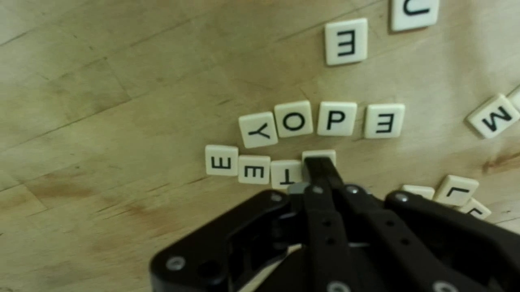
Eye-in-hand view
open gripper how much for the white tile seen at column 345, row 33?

~1.9 cm.

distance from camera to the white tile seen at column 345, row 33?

~13.5 cm.

